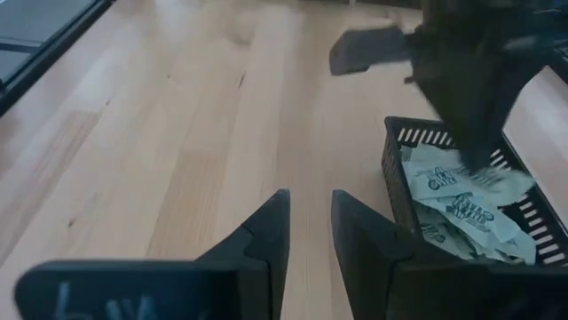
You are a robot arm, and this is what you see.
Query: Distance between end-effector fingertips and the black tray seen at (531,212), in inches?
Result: 8.6 inches in a straight line.
